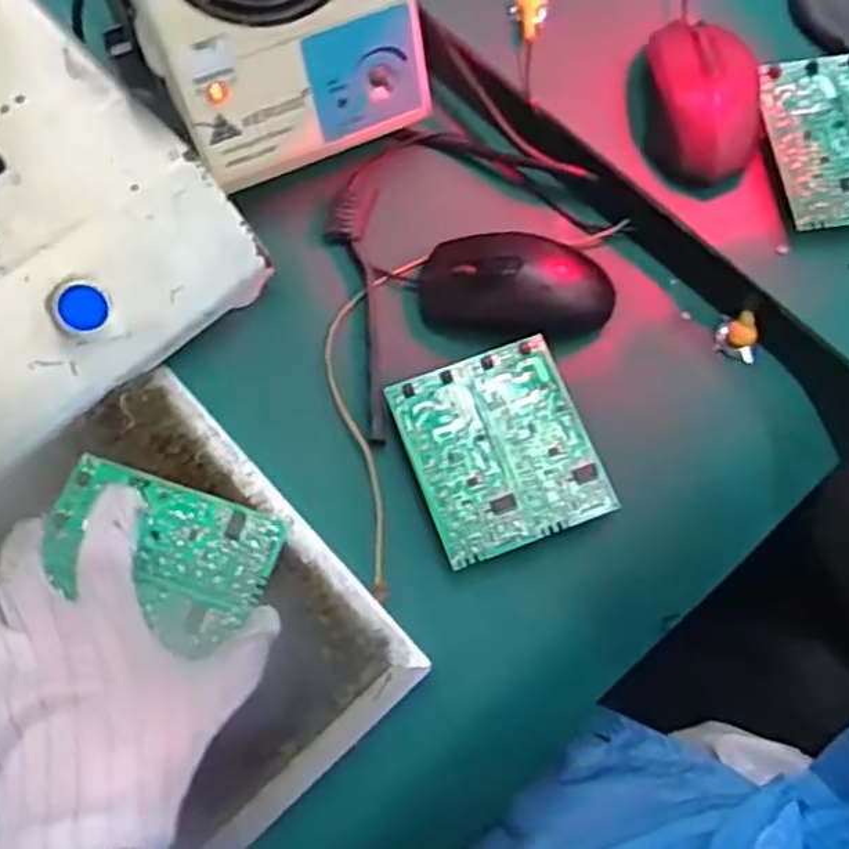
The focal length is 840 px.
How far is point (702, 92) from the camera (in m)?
0.48
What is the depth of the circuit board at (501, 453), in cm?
47.5
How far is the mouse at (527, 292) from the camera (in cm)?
49.9
